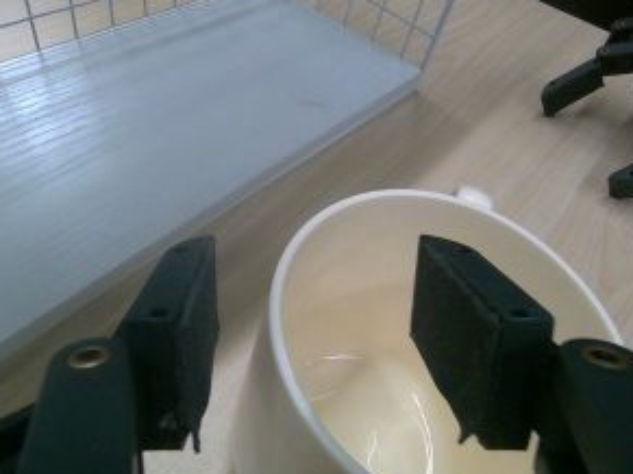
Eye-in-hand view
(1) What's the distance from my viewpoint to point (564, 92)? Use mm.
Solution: 341 millimeters from the camera.
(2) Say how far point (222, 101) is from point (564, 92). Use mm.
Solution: About 236 millimeters.
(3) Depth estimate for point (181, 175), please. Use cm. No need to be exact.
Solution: I'd say 22 centimeters.
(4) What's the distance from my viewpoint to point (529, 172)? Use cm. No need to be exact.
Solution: The depth is 31 centimeters.
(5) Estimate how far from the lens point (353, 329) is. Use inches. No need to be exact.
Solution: Estimated at 7 inches.
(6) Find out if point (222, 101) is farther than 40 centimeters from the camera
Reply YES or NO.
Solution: NO.
